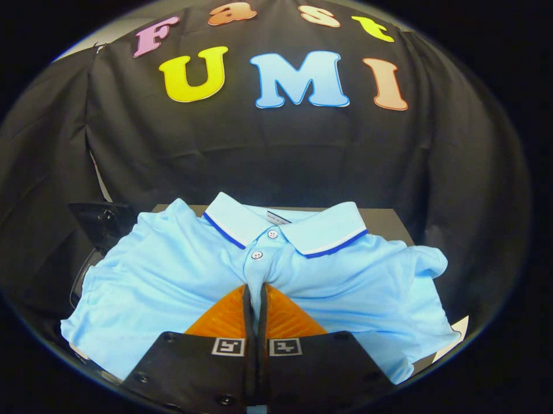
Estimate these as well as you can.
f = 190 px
At what distance from the camera does pixel 349,96 appear?
(A) 554 millimeters
(B) 912 millimeters
A
Need depth of the light blue polo shirt at 162,270 from the camera.
(A) 1334 millimeters
(B) 307 millimeters
(C) 148 millimeters
(D) 640 millimeters
C
Depth reading at pixel 194,174?
(A) 817 millimeters
(B) 559 millimeters
A
